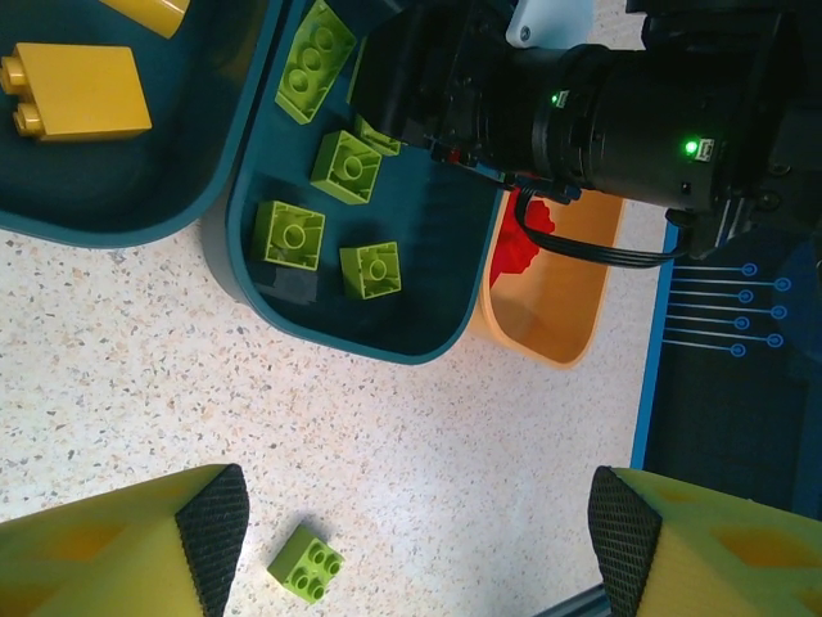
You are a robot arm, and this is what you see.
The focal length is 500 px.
How far does the yellow brick near 80,90 sit to either side of the jaws in centimeters? No need to be exact. Use signs: + is right. Answer "NOT_FOUND" if you can't see it.
-13
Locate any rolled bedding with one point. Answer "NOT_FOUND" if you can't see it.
NOT_FOUND
